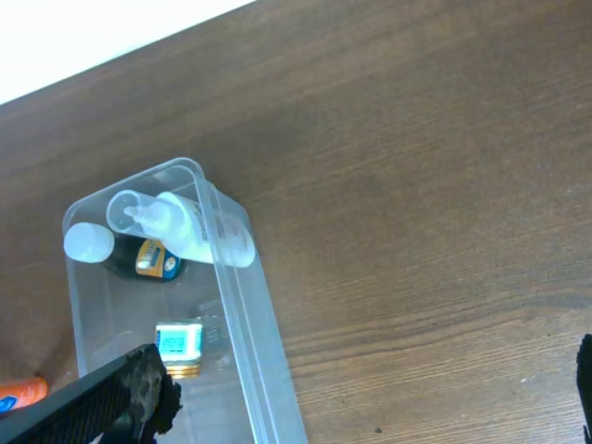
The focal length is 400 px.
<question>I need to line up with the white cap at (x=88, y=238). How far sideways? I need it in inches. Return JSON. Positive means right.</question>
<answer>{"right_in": -8.2}</answer>
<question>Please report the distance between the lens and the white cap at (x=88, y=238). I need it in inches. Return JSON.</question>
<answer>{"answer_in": 12.2}</answer>
